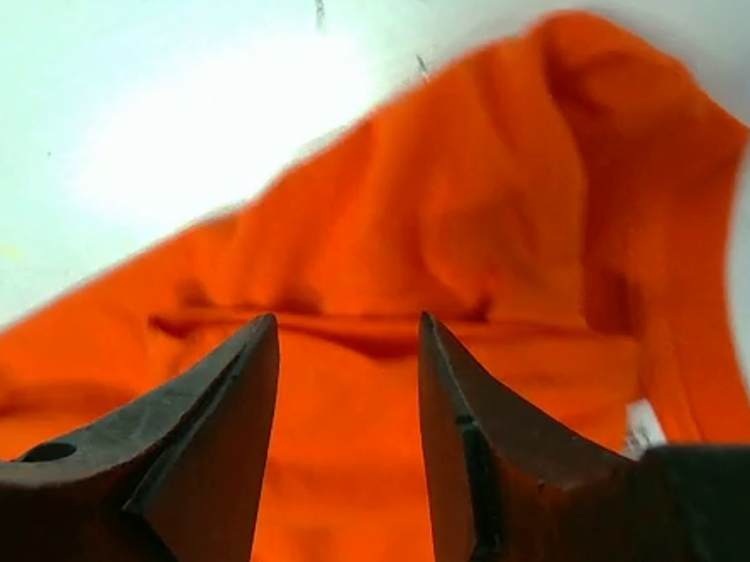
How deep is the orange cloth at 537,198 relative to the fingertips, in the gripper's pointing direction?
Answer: about 39 millimeters
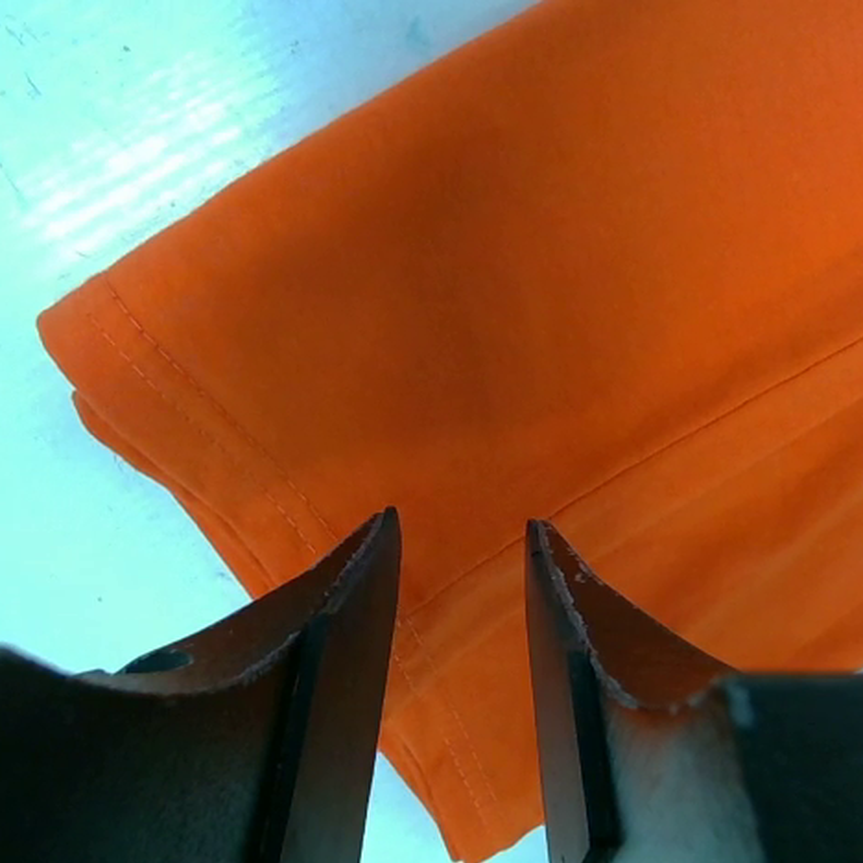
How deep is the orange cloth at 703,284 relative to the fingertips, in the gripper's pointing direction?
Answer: about 57 millimeters
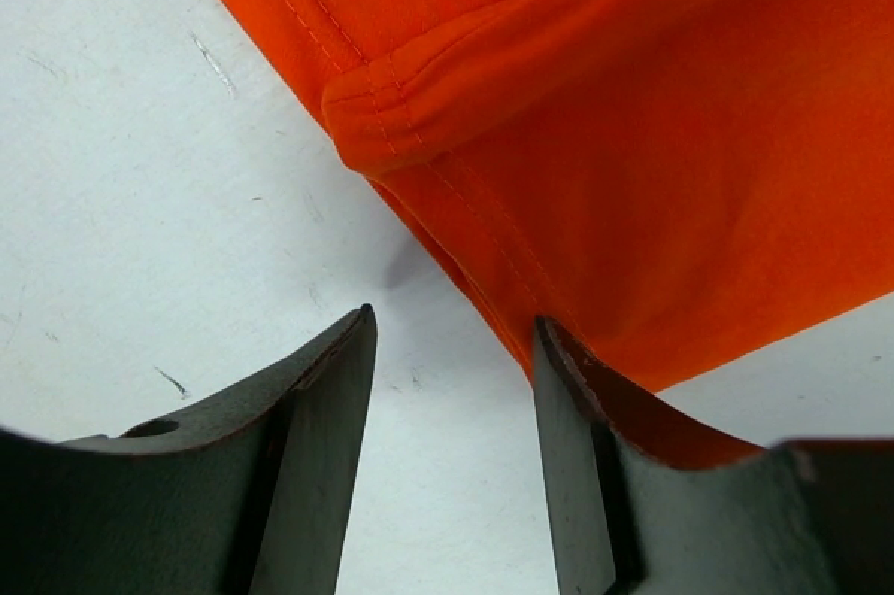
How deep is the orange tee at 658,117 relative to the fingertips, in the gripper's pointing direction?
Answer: about 25 millimeters
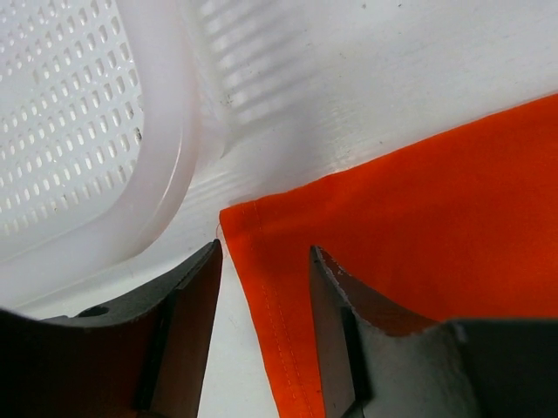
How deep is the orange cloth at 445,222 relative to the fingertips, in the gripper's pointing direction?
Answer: about 11 millimeters
